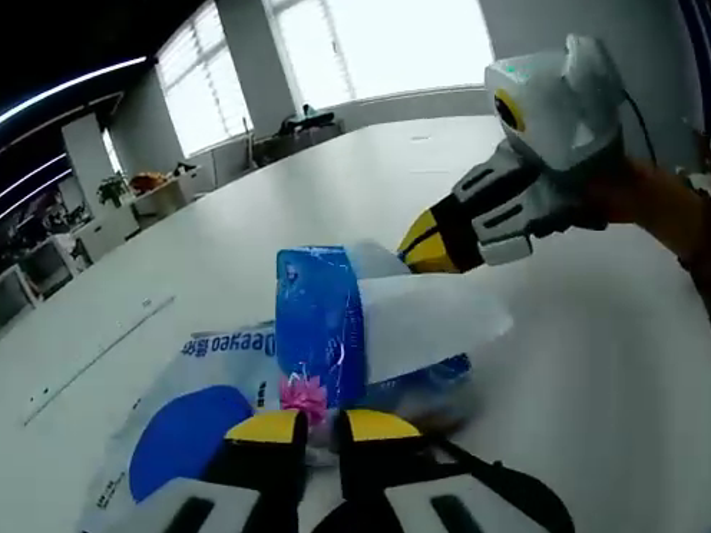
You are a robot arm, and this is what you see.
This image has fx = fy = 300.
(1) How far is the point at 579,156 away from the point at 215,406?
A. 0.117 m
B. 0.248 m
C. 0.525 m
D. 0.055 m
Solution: B. 0.248 m
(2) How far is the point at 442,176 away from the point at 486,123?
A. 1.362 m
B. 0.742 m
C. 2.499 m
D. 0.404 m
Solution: B. 0.742 m
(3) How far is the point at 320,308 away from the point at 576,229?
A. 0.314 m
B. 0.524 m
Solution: A. 0.314 m
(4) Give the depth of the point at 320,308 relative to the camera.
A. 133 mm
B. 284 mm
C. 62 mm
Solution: A. 133 mm
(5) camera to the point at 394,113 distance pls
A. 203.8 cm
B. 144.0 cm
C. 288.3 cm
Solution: A. 203.8 cm
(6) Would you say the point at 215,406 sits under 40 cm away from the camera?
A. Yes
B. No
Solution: A. Yes
